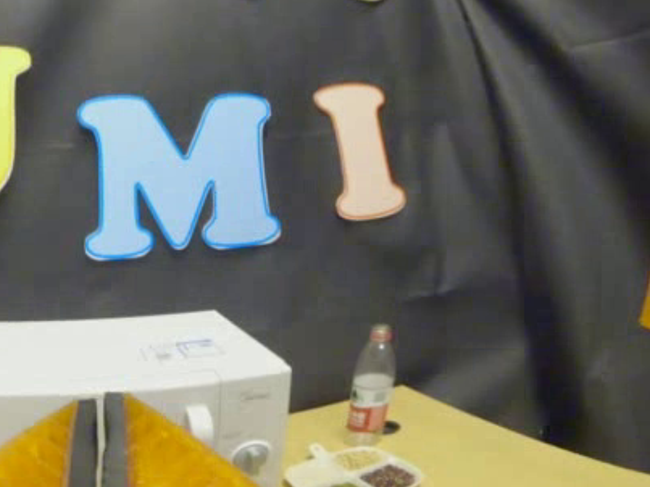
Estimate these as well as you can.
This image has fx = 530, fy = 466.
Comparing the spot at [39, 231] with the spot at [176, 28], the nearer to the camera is the spot at [39, 231].
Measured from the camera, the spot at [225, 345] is 23.7 inches away.
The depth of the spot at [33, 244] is 28.9 inches.
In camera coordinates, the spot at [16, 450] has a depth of 4.2 inches.
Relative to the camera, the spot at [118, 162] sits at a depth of 31.9 inches.
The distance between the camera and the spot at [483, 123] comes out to 48.4 inches.
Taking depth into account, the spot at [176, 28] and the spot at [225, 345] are 26.8 inches apart.
